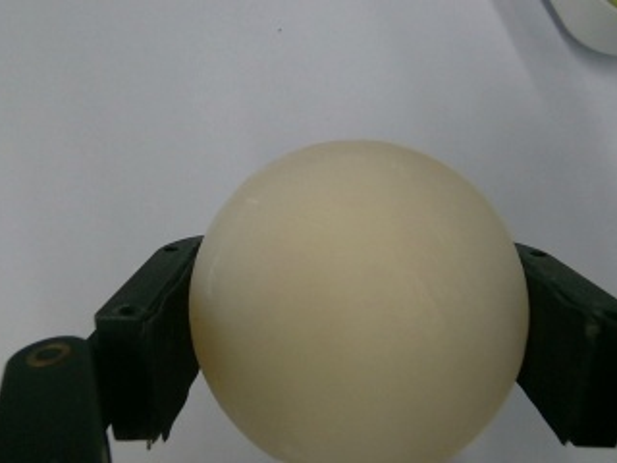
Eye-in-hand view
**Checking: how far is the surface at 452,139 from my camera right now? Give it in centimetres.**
15.2cm.

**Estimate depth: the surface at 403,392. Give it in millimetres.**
72mm.

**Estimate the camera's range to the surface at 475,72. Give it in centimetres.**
15.4cm.

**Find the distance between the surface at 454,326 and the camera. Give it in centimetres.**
7.2cm.

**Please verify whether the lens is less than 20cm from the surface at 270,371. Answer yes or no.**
Yes.

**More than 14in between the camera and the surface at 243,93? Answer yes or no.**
No.

